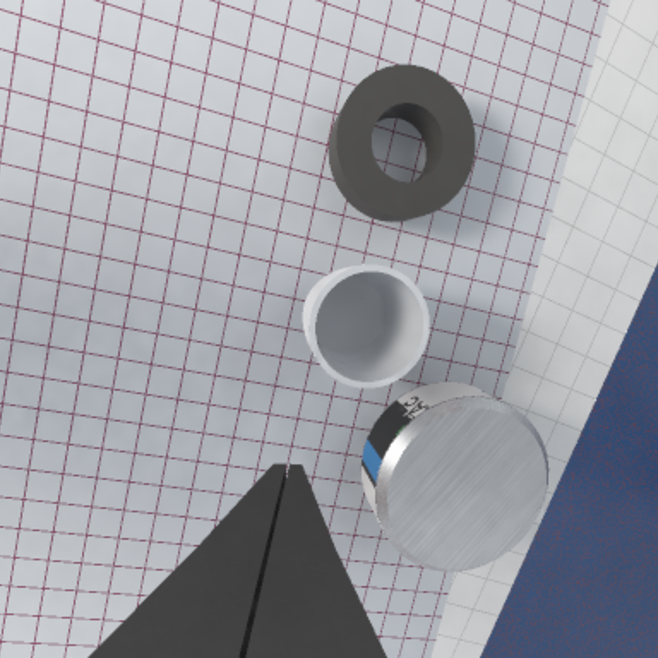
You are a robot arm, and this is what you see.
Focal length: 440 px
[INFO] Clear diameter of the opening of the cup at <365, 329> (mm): 42
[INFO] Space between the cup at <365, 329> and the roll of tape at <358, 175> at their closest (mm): 25
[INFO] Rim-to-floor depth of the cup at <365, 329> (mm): 43
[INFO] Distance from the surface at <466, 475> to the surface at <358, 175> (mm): 139
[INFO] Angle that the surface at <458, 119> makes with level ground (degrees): 0
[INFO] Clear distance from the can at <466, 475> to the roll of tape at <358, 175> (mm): 81
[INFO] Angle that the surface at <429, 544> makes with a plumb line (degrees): 90
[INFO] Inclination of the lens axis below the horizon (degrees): 77
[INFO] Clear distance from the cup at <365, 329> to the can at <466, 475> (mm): 26
